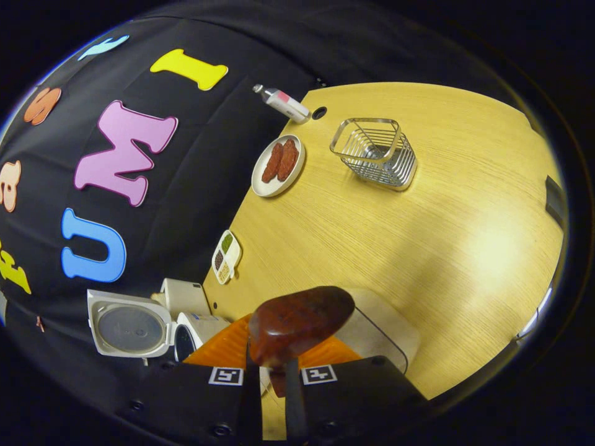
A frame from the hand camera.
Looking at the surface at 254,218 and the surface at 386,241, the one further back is the surface at 254,218.
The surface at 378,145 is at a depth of 311 mm.
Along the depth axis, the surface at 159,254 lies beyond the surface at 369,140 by 321 mm.
